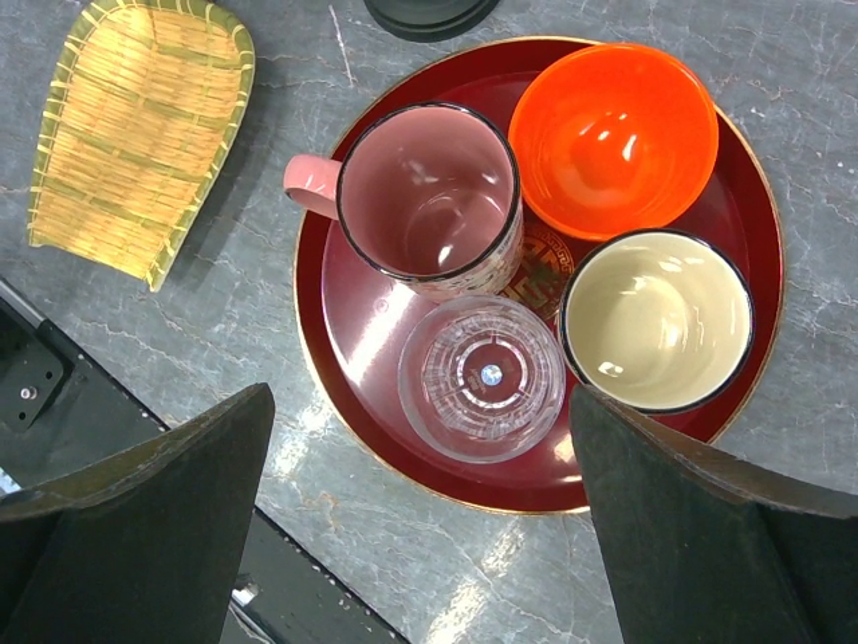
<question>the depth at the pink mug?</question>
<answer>33.1cm</answer>
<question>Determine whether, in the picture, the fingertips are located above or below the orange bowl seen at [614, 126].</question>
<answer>below</answer>
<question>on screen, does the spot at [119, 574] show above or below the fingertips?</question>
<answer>below</answer>
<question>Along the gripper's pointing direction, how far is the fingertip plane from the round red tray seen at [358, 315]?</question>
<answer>16.2cm</answer>
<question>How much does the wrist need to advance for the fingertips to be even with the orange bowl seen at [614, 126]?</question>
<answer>20.7cm</answer>
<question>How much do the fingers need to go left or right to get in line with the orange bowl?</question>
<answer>right 11.5cm</answer>
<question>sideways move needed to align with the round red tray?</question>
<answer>left 4.4cm</answer>
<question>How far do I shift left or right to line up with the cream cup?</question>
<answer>right 14.4cm</answer>
